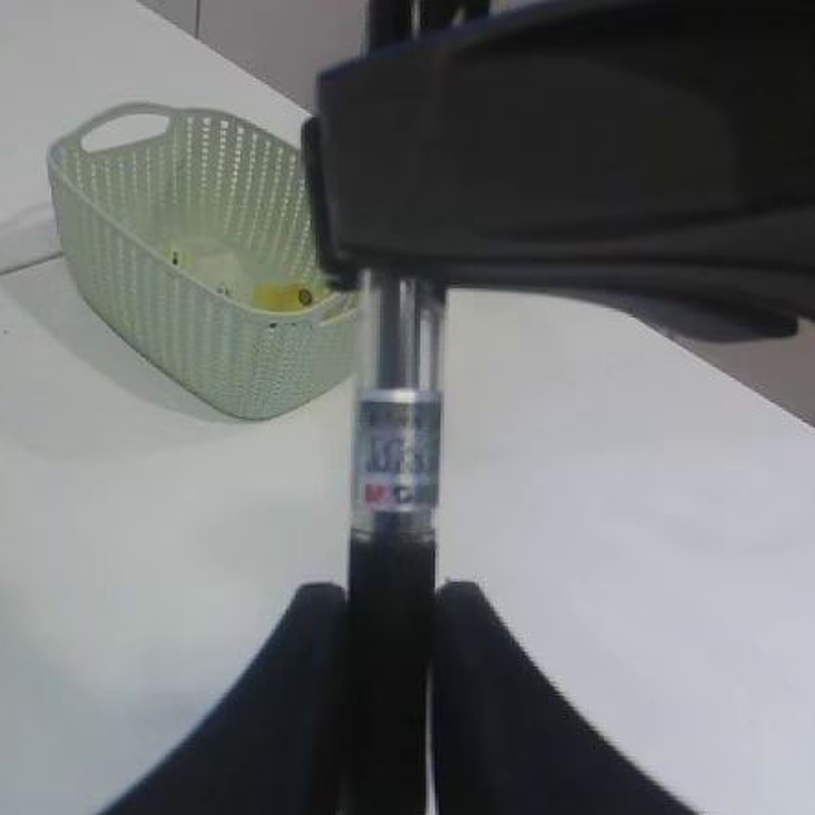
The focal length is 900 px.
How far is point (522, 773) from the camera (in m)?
0.07
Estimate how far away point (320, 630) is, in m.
0.10
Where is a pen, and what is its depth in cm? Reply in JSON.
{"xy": [391, 533], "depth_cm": 10.5}
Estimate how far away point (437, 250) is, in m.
0.10
